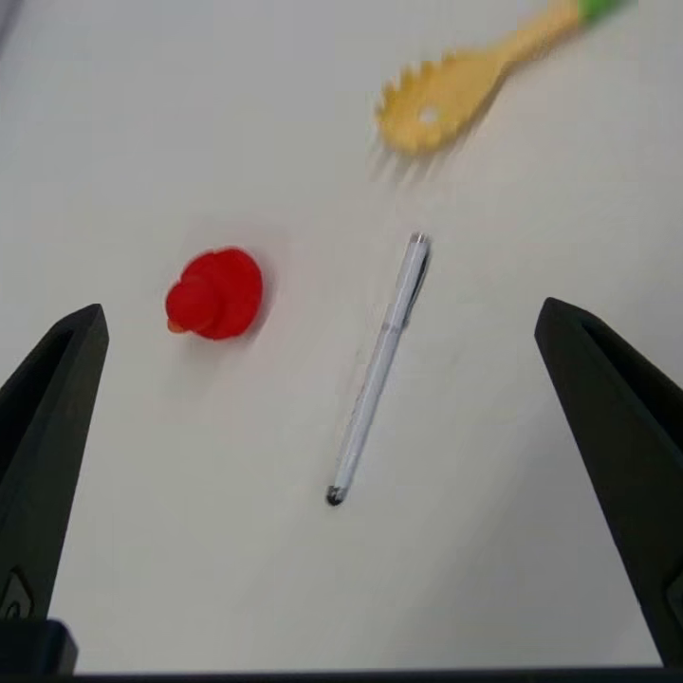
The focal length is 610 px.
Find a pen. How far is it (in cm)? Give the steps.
Position in the image: (411, 276)
Opposite edges: (334, 505), (424, 236)
Apparent size = √((424 - 334)² + (505 - 236)²) = 284 px
Real size ≈ 14.0 cm
Depth = focal length · real size / apparent size = 610 · 14.0 / 284 = 30.1 cm
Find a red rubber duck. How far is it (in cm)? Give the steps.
Position in the image: (212, 302)
Opposite edges: (169, 293), (262, 293)
Apparent size = 262 - 169 = 93 px
Real size ≈ 4.7 cm
Depth = focal length · real size / apparent size = 610 · 4.7 / 93 = 30.8 cm
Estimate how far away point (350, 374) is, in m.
0.310
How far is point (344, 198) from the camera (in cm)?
31.2
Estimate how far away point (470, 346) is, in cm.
29.0
